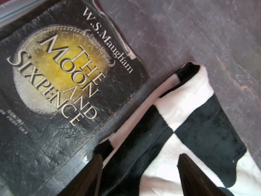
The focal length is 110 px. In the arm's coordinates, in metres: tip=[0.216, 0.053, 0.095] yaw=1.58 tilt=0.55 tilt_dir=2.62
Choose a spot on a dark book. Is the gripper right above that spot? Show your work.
Dark book: at (61, 84)
Going straight down, the gripper lands at: (127, 135)
Error right in the picture ≈ -0.081 m
Error up in the picture ≈ 0.065 m
Picture right, in the arm's axes = (cos(yaw), sin(yaw)) = (cos(1.58), sin(1.58)) = (-0.009, 1.000)
Picture up, in the arm's axes = (-sin(yaw), cos(yaw)) = (-1.000, -0.009)
Move = error right * picture right + error up * picture up = -0.081 * (-0.009, 1.000) + 0.065 * (-1.000, -0.009) = (-0.064, -0.082) m
New position = tip + move = (0.216, 0.053) + (-0.064, -0.082) = (0.152, -0.029) m
Length of the move = sqrt((-0.064)^2 + (-0.082)^2) = 0.104 m
Lined up (within 0.02 m)? 0.104 >= 0.02, so no
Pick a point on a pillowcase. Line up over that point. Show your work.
Pillowcase: at (197, 122)
Going straight down, the gripper lands at: (127, 135)
Error right in the picture ≈ 0.132 m
Error up in the picture ≈ 0.006 m
Picture right, in the arm's axes = (cos(yaw), sin(yaw)) = (cos(1.58), sin(1.58)) = (-0.009, 1.000)
Picture up, in the arm's axes = (-sin(yaw), cos(yaw)) = (-1.000, -0.009)
Move = error right * picture right + error up * picture up = 0.132 * (-0.009, 1.000) + 0.006 * (-1.000, -0.009) = (-0.007, 0.132) m
New position = tip + move = (0.216, 0.053) + (-0.007, 0.132) = (0.209, 0.185) m
Length of the move = sqrt((-0.007)^2 + 0.132^2) = 0.132 m
Already lined up (within 0.02 m)? 0.132 >= 0.02, so no
